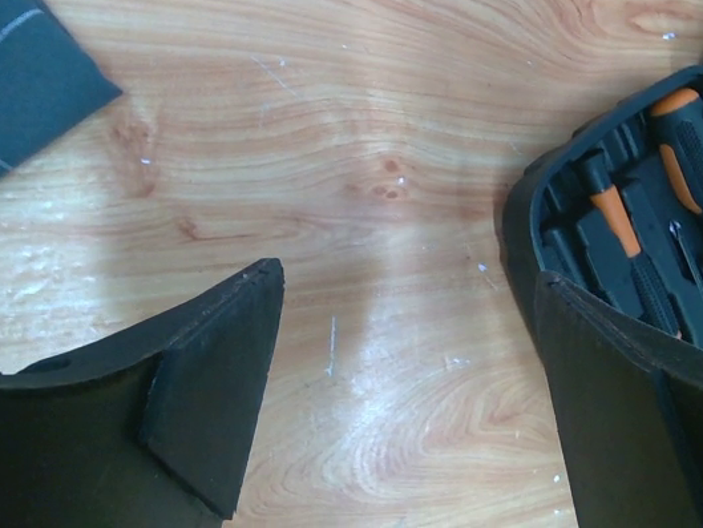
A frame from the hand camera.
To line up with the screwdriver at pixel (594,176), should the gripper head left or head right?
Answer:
right
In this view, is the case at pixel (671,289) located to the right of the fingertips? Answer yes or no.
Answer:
yes
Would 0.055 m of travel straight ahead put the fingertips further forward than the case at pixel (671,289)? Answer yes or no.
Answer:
yes
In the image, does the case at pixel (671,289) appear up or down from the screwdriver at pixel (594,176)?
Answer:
down
